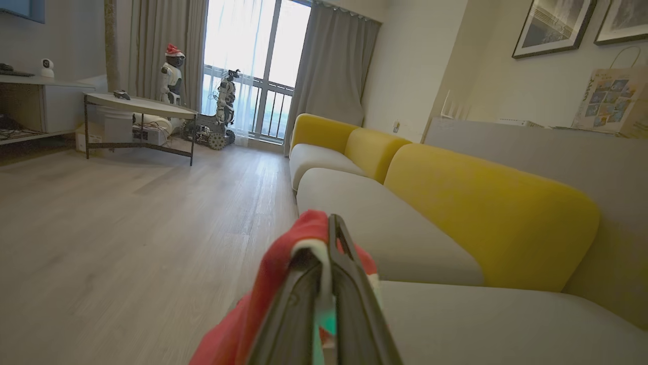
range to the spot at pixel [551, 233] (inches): 30.8
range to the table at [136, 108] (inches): 70.7
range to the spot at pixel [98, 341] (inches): 25.4
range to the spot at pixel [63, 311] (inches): 27.4
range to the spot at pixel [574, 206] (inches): 30.6
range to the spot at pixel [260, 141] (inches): 147.3
